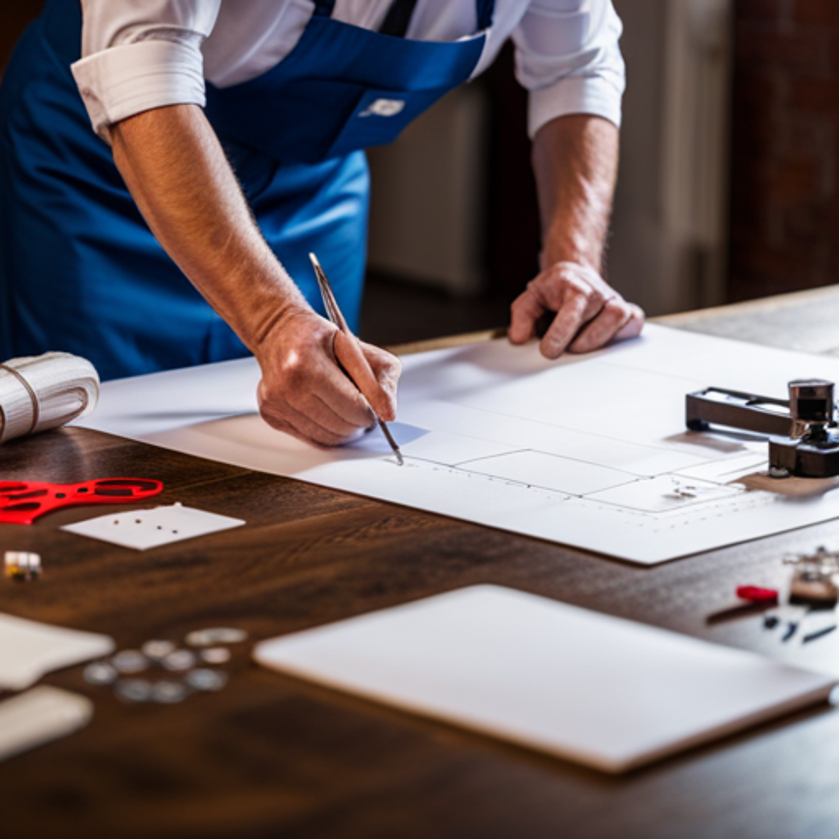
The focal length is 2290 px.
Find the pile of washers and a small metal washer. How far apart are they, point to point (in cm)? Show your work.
Pile of washers: pixel (167, 667), depth ~ 120.8 cm
Small metal washer: pixel (217, 636), depth ~ 124.5 cm
Difference in the image plane ~ 2.6 cm
Depth difference = 124.5 - 120.8 = 3.7 cm
Distance = sqrt(difference in the image plane**2 + depth difference**2) = sqrt(2.6**2 + 3.7**2) = 4.5 cm
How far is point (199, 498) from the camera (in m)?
1.527
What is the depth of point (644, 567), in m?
1.376
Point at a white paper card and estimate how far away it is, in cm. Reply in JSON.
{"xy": [549, 674], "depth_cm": 119.1}
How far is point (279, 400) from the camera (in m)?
1.688
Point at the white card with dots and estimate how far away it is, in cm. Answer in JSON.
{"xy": [153, 526], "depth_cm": 144.3}
